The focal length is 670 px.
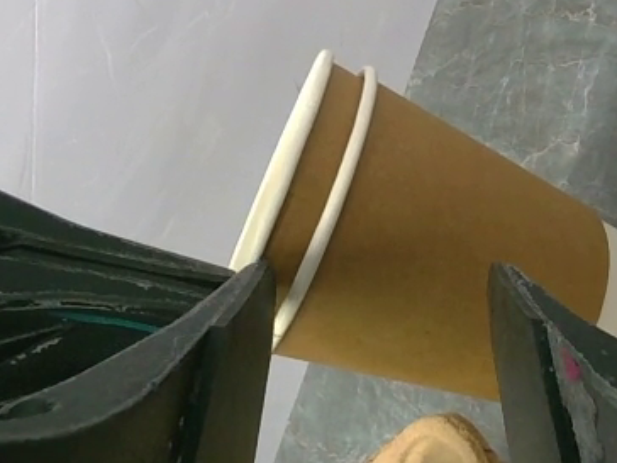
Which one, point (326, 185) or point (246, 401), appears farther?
point (326, 185)

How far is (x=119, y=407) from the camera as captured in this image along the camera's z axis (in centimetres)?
7.7

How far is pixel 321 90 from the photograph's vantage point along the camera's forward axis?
157 mm

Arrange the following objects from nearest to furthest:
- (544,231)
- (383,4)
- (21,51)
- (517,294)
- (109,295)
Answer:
(517,294) → (109,295) → (544,231) → (21,51) → (383,4)

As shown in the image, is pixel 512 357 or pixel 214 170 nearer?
pixel 512 357

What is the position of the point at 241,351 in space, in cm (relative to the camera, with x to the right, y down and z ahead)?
(-1.1, 2.1, 11.9)

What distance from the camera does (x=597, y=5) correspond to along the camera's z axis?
250 millimetres

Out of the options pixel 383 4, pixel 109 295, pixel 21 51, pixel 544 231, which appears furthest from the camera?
pixel 383 4

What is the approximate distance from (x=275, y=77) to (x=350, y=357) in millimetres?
330

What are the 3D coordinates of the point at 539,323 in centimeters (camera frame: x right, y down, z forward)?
(3.7, 1.5, 10.3)

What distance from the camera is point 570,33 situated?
0.26 meters

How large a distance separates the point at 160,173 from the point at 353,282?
1.139 feet

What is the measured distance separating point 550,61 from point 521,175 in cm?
11.7

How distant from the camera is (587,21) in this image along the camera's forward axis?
25.4 centimetres

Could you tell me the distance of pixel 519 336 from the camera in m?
0.11

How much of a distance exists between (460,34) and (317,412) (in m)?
0.25

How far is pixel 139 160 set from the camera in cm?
47.5

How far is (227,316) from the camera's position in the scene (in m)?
0.11

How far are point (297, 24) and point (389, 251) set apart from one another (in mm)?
337

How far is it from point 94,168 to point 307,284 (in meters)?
0.35

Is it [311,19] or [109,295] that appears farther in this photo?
[311,19]

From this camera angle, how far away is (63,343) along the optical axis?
0.14m

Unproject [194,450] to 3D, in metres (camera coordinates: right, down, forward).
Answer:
(-0.015, 0.029, 0.092)
